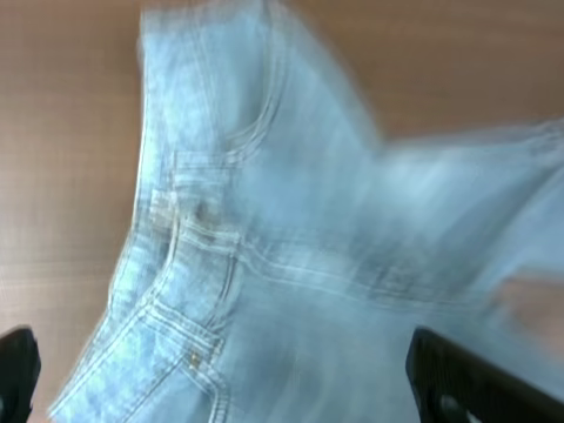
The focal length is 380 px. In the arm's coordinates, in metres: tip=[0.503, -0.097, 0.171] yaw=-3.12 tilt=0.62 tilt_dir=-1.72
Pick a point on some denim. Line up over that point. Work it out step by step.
Denim: pixel (321, 239)
Spot straight below the gripper: (195, 297)
Offset right in the image ≈ 0.095 m
Offset up in the image ≈ 0.044 m
Image right, in the arm's axes = (cos(yaw), sin(yaw)) = (cos(-3.12), sin(-3.12)) = (-1.000, -0.022)
Image up, in the arm's axes = (-sin(yaw), cos(yaw)) = (0.022, -1.000)
Move = offset right × image right + offset up × image up = 0.095 × (-1.000, -0.022) + 0.044 × (0.022, -1.000) = (-0.094, -0.046) m
Target = tip + move = (0.503, -0.097) + (-0.094, -0.046) = (0.409, -0.143) m
Length of the move = √((-0.094)² + (-0.046)²) = 0.105 m
Lined up before moving (within 0.02 m)? 0.105 ≥ 0.02, so no
